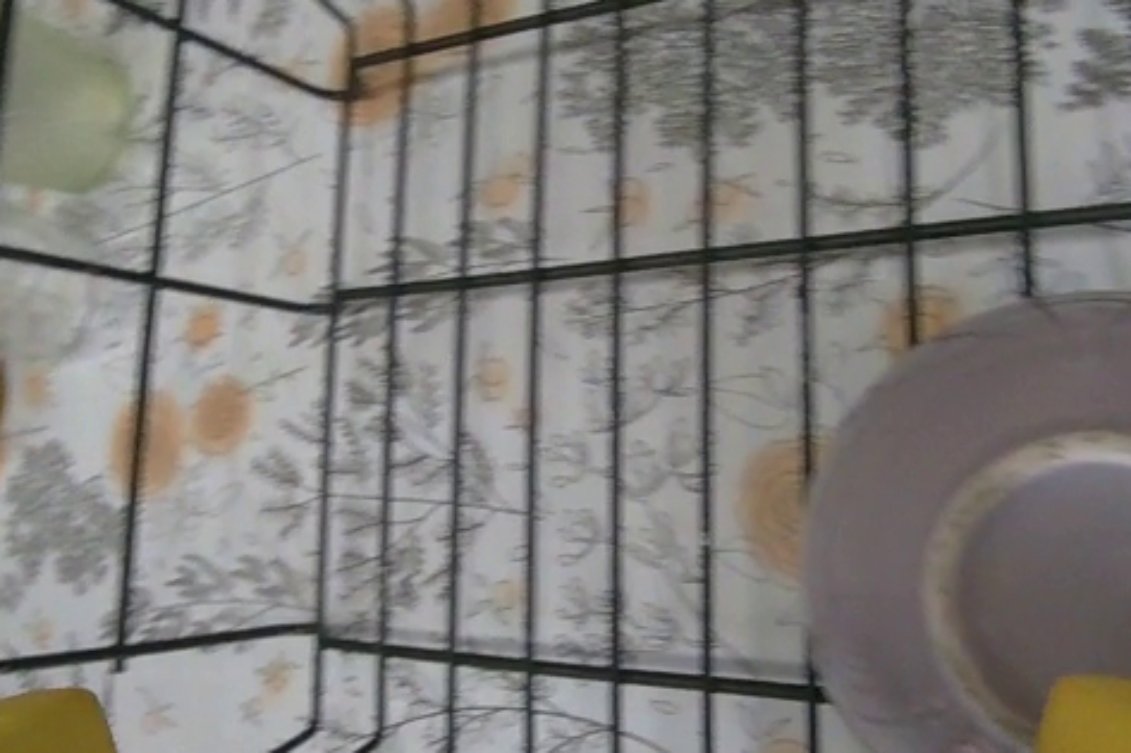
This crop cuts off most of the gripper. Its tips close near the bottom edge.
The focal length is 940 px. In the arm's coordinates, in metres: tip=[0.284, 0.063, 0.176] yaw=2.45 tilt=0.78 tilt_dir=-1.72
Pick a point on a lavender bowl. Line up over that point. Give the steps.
Lavender bowl: pixel (1036, 565)
Going straight down, the gripper lands at: (807, 645)
Gap right in the image ≈ 0.042 m
Gap up in the image ≈ 0.014 m
Image right, in the arm's axes = (cos(yaw), sin(yaw)) = (cos(2.45), sin(2.45)) = (-0.770, 0.638)
Image up, in the arm's axes = (-sin(yaw), cos(yaw)) = (-0.638, -0.770)
Move = gap right × image right + gap up × image up = 0.042 × (-0.770, 0.638) + 0.014 × (-0.638, -0.770) = (-0.041, 0.016) m
Target = tip + move = (0.284, 0.063) + (-0.041, 0.016) = (0.243, 0.079) m
Length of the move = √((-0.041)² + 0.016²) = 0.044 m
Lined up already (within 0.02 m)? 0.044 ≥ 0.02, so no
